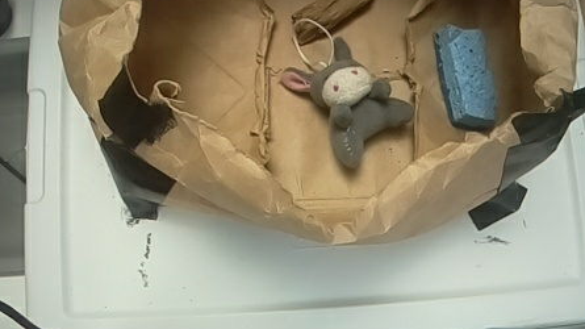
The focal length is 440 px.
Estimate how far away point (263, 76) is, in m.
0.274
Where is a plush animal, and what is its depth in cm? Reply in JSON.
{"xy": [350, 96], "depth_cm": 25.5}
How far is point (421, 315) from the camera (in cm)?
27.0
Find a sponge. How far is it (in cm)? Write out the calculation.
Pixel: (467, 75)
Edge pixels: (440, 82), (492, 73)
Span in pixels = √((492 - 440)² + (82 - 73)²) = 53 px
Real span ≈ 3.2 cm
Depth = focal length × real span / span in pixels = 440 × 3.2 / 53 = 26.6 cm
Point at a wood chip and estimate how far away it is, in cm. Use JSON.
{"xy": [335, 4], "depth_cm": 28.0}
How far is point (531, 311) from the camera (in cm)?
27.2
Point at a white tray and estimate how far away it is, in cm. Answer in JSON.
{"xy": [320, 286], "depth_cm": 27.2}
